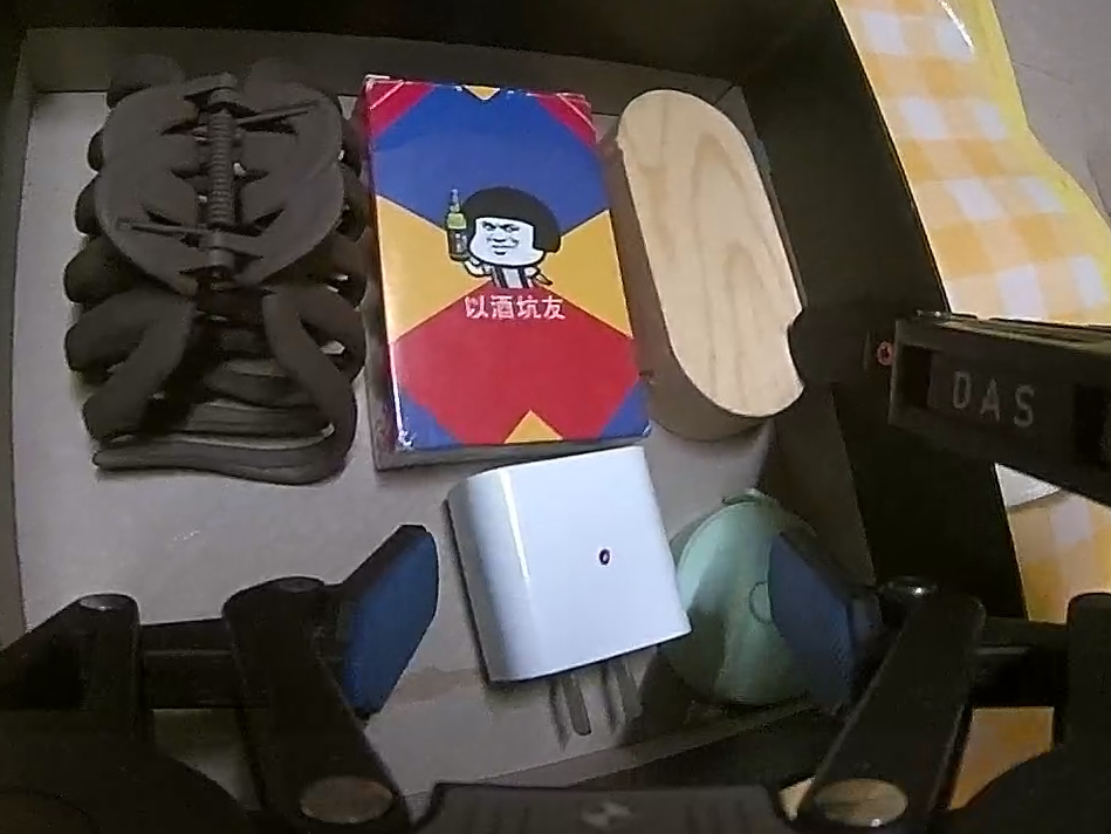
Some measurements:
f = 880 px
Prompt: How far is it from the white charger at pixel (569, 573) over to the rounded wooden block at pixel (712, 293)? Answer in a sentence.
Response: The real-world distance between the white charger at pixel (569, 573) and the rounded wooden block at pixel (712, 293) is approximately 8.0 cm.

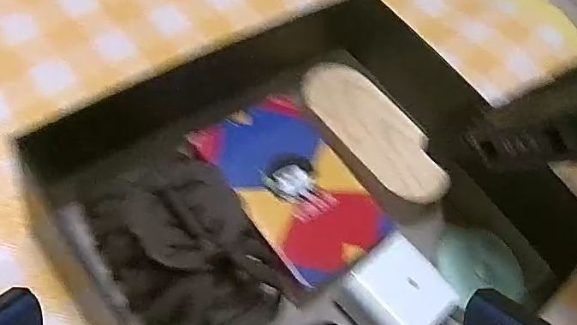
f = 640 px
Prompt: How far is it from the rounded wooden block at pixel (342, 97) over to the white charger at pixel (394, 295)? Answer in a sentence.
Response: The real-world distance between the rounded wooden block at pixel (342, 97) and the white charger at pixel (394, 295) is approximately 11.2 cm.

